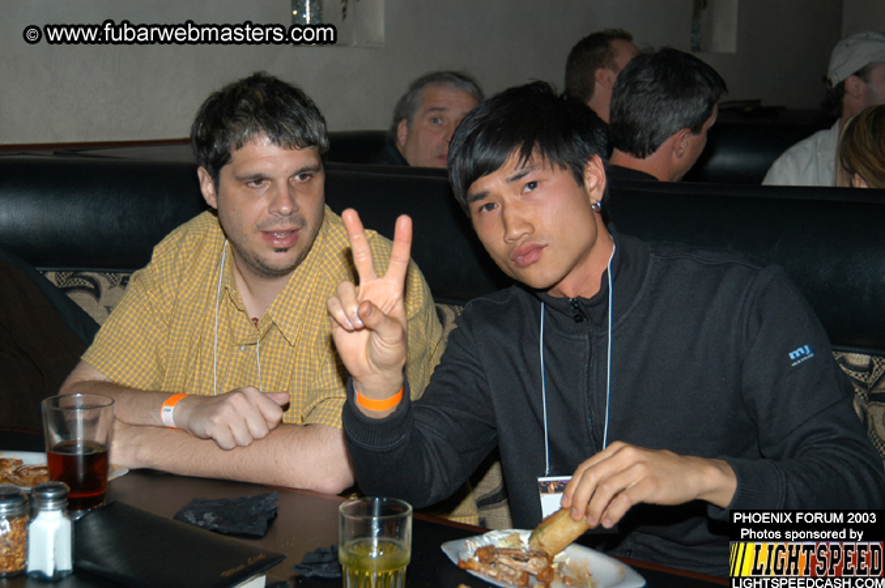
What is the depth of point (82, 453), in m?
1.68
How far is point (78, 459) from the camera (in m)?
1.68
